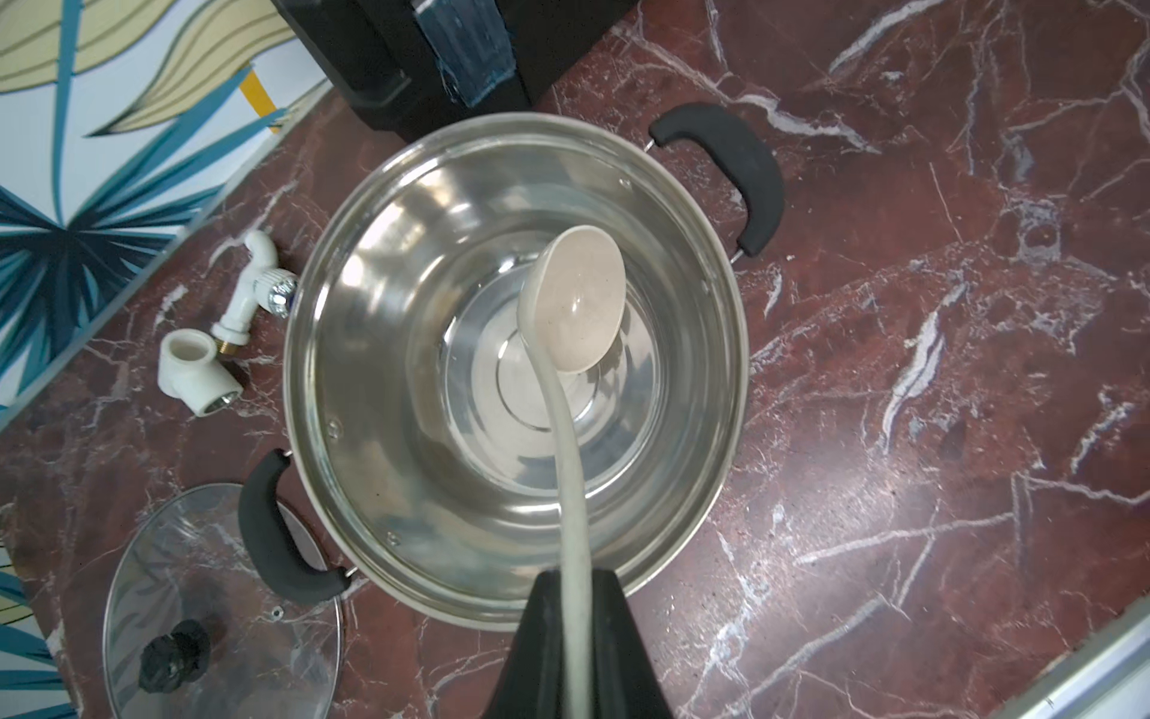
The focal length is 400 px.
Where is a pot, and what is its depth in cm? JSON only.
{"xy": [417, 417], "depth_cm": 30.0}
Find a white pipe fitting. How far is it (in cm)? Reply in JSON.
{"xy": [193, 378], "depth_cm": 33.9}
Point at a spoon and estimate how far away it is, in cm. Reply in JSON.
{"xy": [572, 295], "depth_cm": 25.9}
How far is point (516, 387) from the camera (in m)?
0.335
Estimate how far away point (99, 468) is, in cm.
39.7
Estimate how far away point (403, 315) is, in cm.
28.6
